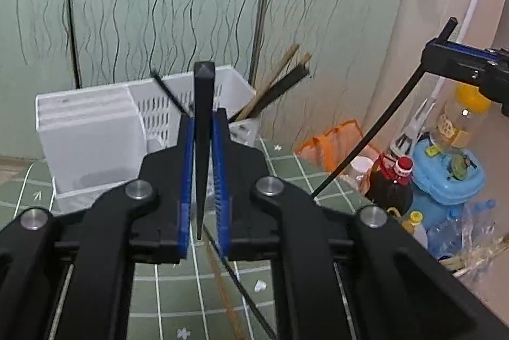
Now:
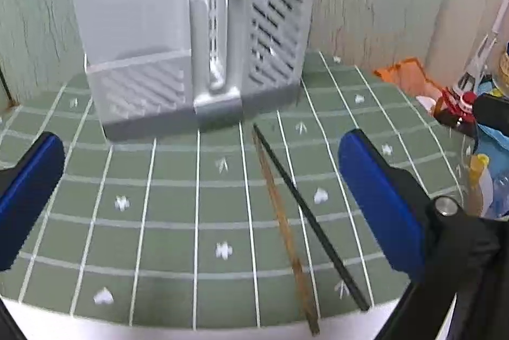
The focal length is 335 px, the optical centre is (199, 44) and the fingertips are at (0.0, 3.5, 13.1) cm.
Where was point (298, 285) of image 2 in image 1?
out of view
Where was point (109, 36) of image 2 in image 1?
[74, 161]
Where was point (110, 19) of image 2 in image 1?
[72, 150]
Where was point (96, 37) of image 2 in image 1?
[62, 163]
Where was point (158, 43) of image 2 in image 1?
[117, 166]
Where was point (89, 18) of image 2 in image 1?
[53, 149]
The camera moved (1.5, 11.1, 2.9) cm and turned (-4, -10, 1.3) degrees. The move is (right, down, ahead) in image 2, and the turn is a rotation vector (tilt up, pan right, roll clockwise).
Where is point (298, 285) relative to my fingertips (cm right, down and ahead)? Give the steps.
Match in image 1: out of view, so can't triangulate
Depth by eye ~ 21.0 cm
Right of the camera ~ 7.9 cm
Down from the camera ~ 19.4 cm
Offset = (right, down, depth) - fingertips = (7.9, 19.4, 21.0) - (0.0, 3.5, 13.1) = (7.9, 15.9, 7.9) cm
Between the fingers? no
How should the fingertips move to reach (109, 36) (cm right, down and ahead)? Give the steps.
Match in image 1: (74, 161)
Lens distortion: too large to triangulate
Depth by eye ~ 31.3 cm
Right of the camera ~ -8.7 cm
Down from the camera ~ -0.8 cm
Offset = (right, down, depth) - fingertips = (-8.7, -0.8, 31.3) - (0.0, 3.5, 13.1) = (-8.7, -4.3, 18.2) cm
Between the fingers? no
